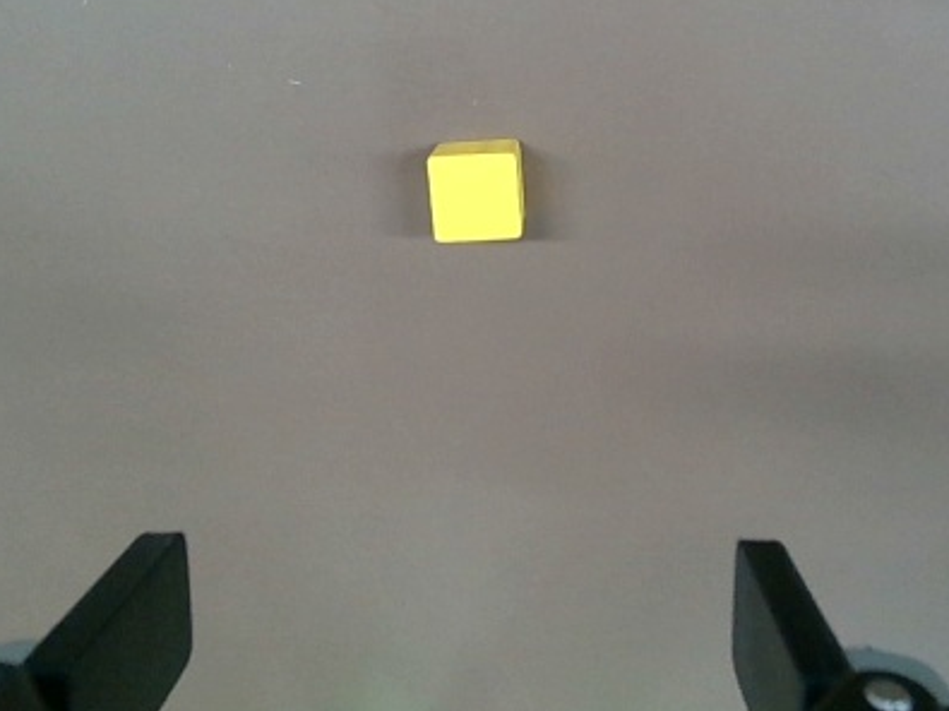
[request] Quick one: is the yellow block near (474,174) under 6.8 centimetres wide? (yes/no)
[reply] yes
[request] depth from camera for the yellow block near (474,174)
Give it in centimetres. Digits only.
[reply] 51
